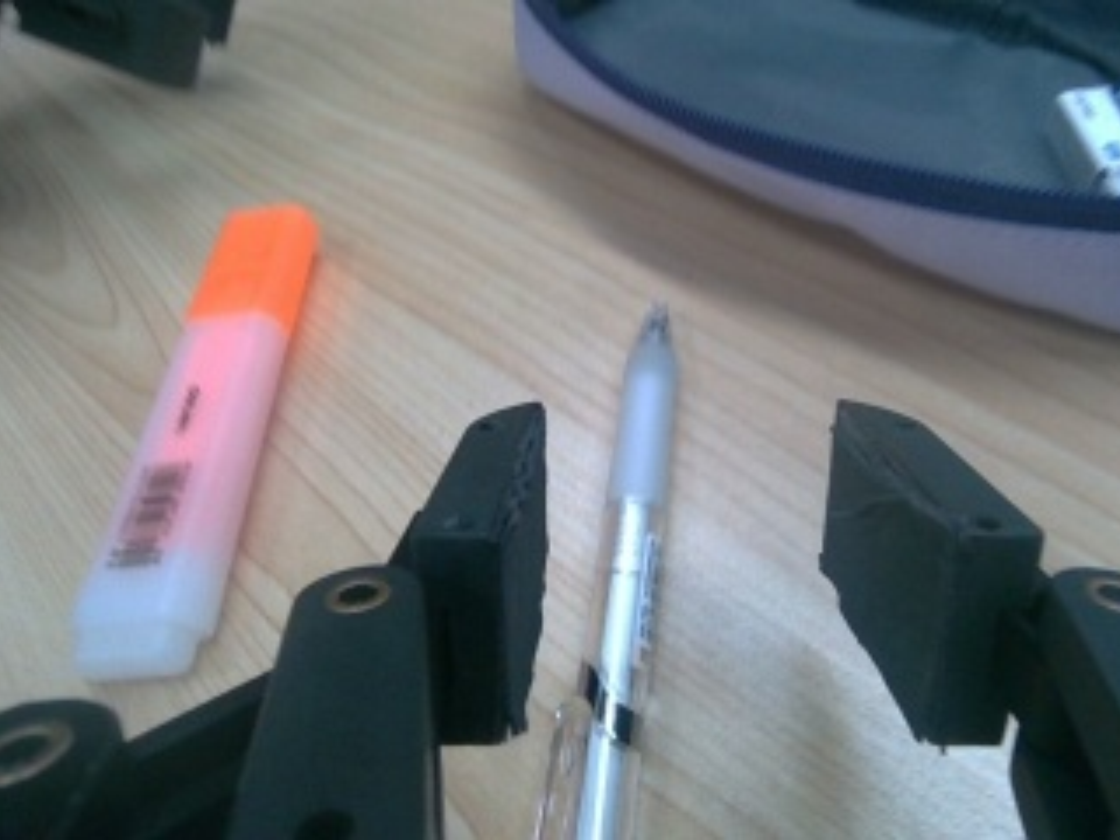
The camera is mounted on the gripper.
> Estimate the width of the orange highlighter at column 155, row 586: is it below 2 inches? Reply YES or NO.
YES
> So in this shot, is the pen at column 596, row 719 right or left of the orange highlighter at column 155, row 586?
right
> The orange highlighter at column 155, row 586 stays where it is. Does the pen at column 596, row 719 need to move up or down in the image to get there?
up
